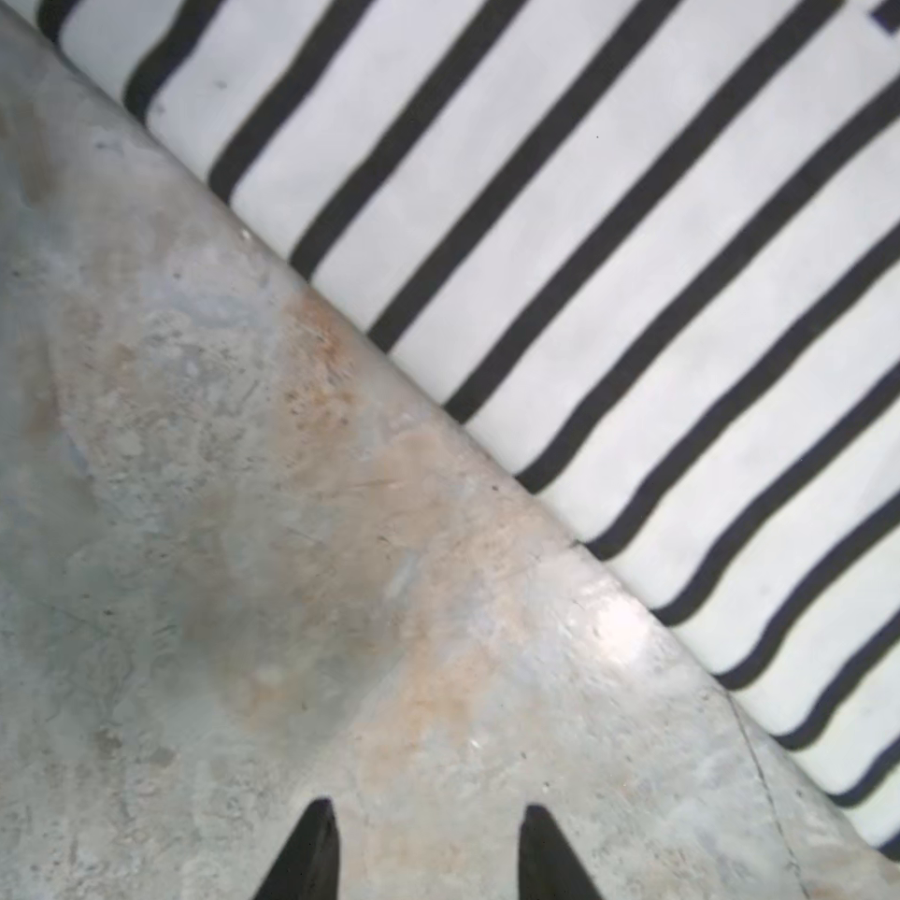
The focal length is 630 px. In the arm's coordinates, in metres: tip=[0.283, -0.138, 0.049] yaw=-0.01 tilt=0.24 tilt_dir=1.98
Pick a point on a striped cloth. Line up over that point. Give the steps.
Striped cloth: pixel (764, 198)
Spot straight below the gripper: (438, 664)
Gap right in the picture ~ 0.057 m
Gap up in the picture ~ 0.088 m
Picture right, in the arm's axes = (cos(yaw), sin(yaw)) = (cos(-0.01), sin(-0.01)) = (1.000, -0.010)
Picture up, in the arm's axes = (-sin(yaw), cos(yaw)) = (0.010, 1.000)
Move = gap right * picture right + gap up * picture up = 0.057 * (1.000, -0.010) + 0.088 * (0.010, 1.000) = (0.058, 0.087) m
New position = tip + move = (0.283, -0.138) + (0.058, 0.087) = (0.341, -0.051) m
Length of the move = sqrt(0.058**2 + 0.087**2) = 0.105 m
Already lined up (within 0.02 m)? 0.105 >= 0.02, so no
